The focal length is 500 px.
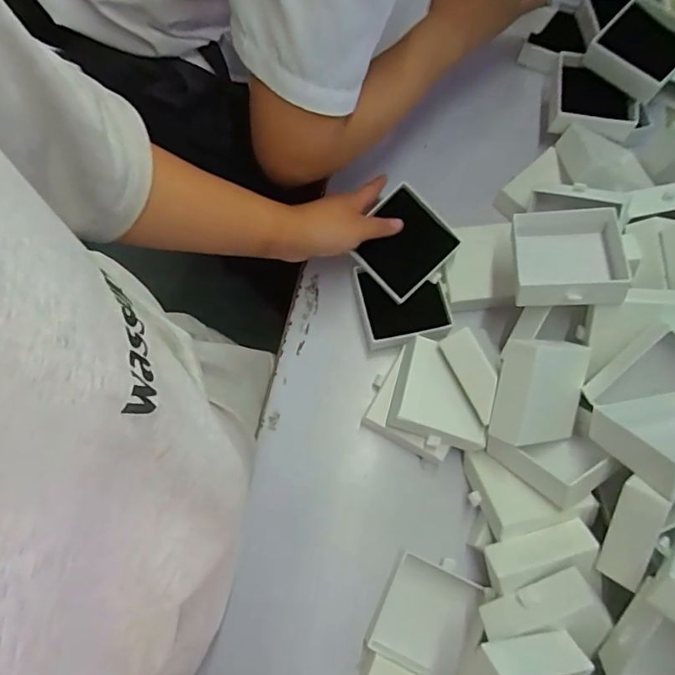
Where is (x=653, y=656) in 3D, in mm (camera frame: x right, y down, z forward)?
(256, 258, 404)

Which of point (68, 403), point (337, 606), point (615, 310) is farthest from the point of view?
point (337, 606)

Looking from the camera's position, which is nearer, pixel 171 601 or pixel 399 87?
pixel 171 601

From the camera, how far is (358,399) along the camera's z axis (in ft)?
1.768

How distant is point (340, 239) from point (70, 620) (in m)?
0.355

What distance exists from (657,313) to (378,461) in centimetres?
29.0

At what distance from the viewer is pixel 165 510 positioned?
0.244 metres

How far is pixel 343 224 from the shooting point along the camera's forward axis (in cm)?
46.5

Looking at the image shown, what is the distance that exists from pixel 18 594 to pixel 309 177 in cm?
38.9

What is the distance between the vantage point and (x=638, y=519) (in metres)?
0.377

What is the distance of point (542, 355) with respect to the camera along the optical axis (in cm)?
47.6

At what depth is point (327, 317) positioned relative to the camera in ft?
1.867

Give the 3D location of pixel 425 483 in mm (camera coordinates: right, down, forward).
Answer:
(89, 148, 508)

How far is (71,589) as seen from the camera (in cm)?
19.3

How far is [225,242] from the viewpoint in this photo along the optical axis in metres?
0.448

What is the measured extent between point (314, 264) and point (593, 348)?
299 millimetres

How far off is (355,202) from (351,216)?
0.095 feet

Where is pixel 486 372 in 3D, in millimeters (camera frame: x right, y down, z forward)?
(135, 32, 457)

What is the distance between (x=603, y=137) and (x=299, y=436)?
0.500 meters

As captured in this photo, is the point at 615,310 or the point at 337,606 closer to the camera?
the point at 615,310

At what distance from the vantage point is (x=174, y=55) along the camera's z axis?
510 mm

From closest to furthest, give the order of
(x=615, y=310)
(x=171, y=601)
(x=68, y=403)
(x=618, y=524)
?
(x=68, y=403)
(x=171, y=601)
(x=618, y=524)
(x=615, y=310)

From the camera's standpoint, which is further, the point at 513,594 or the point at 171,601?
the point at 513,594
